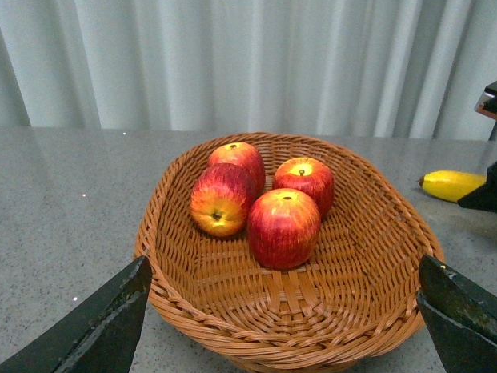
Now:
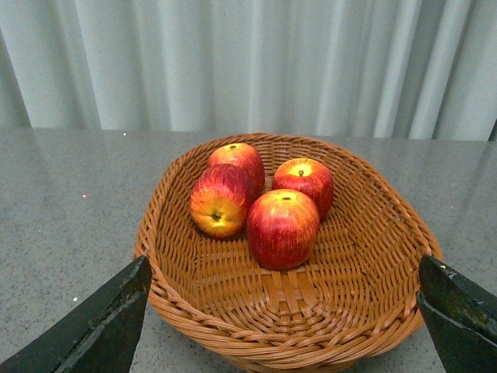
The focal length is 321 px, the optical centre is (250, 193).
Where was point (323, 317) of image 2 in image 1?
[324, 317]
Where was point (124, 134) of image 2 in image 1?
[124, 133]
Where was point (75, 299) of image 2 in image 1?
[75, 299]
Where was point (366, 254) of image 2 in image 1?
[366, 253]
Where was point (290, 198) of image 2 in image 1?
[290, 198]
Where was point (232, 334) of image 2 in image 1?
[233, 334]
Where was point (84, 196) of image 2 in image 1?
[84, 195]
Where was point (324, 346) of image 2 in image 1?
[326, 346]
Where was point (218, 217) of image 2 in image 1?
[218, 216]
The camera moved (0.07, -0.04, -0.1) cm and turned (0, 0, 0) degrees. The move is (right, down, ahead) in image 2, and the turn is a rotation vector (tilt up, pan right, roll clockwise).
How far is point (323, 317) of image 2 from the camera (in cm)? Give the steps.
Same point in image 1: (324, 317)
Lens distortion: small
Without the rotation = (324, 317) rotated by (0, 0, 0) degrees = (324, 317)
Disparity in x = 324 − 323 = 1 px, too small to triangulate
Depth ≈ 25.2 cm
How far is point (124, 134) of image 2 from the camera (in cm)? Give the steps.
Same point in image 1: (124, 133)
Lens distortion: small
Without the rotation = (124, 133) rotated by (0, 0, 0) degrees = (124, 133)
Disparity in y = 133 − 134 = -1 px, too small to triangulate
Depth ≈ 65.2 cm
